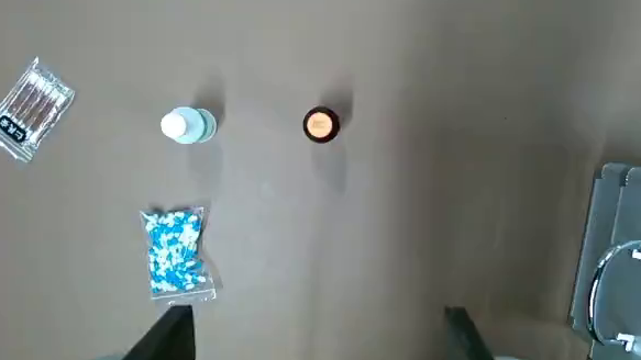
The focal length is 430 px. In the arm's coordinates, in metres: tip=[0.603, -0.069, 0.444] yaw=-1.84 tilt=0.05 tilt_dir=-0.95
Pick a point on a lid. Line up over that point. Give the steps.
Lid: pixel (638, 270)
Where the gripper would land: (334, 183)
Offset right in the picture ≈ 0.309 m
Offset up in the picture ≈ -0.071 m
Picture right, in the arm's axes = (cos(yaw), sin(yaw)) = (cos(-1.84), sin(-1.84)) = (-0.266, -0.964)
Picture up, in the arm's axes = (-sin(yaw), cos(yaw)) = (0.964, -0.266)
Move = offset right × picture right + offset up × picture up = 0.309 × (-0.266, -0.964) + (-0.071) × (0.964, -0.266) = (-0.151, -0.279) m
New position = tip + move = (0.603, -0.069) + (-0.151, -0.279) = (0.452, -0.348) m
Length of the move = √((-0.151)² + (-0.279)²) = 0.317 m
Lined up before the move (within 0.02 m)? 0.317 ≥ 0.02, so no
